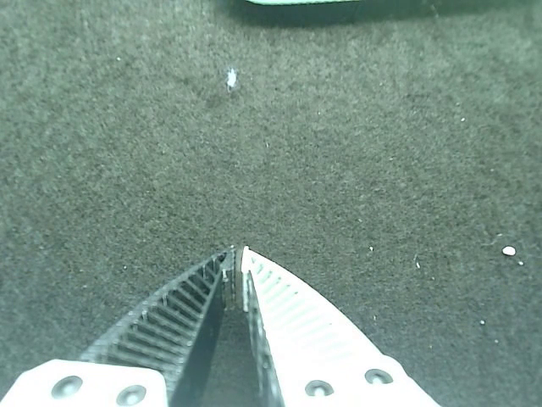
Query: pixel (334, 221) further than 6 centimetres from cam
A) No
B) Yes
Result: B)
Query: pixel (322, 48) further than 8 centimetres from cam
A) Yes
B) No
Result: A)
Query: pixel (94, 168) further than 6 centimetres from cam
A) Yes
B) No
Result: A)
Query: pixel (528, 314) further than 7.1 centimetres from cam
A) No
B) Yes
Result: B)
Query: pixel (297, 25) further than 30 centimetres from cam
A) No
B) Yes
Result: A)
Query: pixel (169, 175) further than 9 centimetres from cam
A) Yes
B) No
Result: A)
